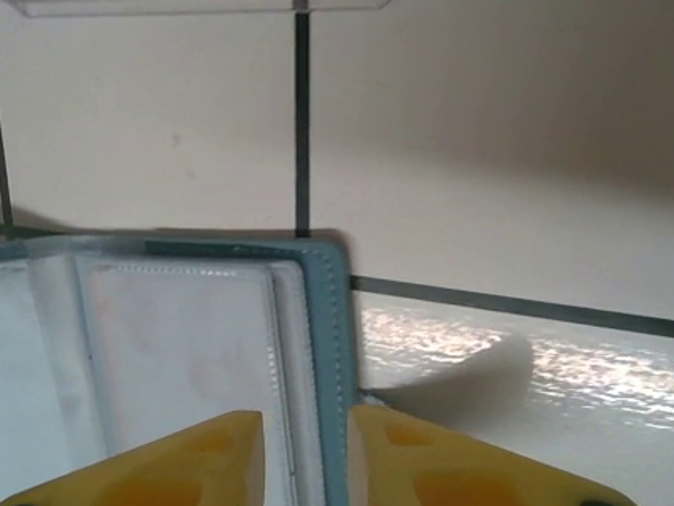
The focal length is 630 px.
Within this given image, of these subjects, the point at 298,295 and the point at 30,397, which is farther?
the point at 30,397

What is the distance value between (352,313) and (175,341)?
4.9 centimetres

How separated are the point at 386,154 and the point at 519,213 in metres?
0.03

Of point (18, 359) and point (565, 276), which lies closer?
point (565, 276)

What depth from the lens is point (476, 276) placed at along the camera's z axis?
145 mm

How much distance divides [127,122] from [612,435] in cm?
14.1

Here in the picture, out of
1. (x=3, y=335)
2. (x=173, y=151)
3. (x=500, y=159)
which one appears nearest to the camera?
(x=500, y=159)

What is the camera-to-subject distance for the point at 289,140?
15.0 centimetres

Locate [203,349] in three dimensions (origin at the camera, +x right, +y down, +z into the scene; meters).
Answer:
(-0.036, 0.026, 0.167)

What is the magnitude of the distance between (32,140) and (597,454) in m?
0.17

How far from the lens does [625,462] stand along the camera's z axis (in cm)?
14.8

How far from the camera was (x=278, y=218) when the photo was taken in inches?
6.21

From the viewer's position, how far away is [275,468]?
17.2 cm

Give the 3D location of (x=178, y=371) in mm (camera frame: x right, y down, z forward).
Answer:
(-44, 33, 172)

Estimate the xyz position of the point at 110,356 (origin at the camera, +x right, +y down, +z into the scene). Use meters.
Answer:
(-0.065, 0.030, 0.178)

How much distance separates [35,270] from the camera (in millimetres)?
176

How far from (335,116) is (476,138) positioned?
0.03m

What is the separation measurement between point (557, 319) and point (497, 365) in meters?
0.02

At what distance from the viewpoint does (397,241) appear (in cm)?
14.9

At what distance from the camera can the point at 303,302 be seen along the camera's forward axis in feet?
0.51

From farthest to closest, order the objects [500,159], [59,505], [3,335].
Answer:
[3,335]
[500,159]
[59,505]

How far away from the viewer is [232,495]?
0.218ft

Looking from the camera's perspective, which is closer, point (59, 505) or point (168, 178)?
point (59, 505)
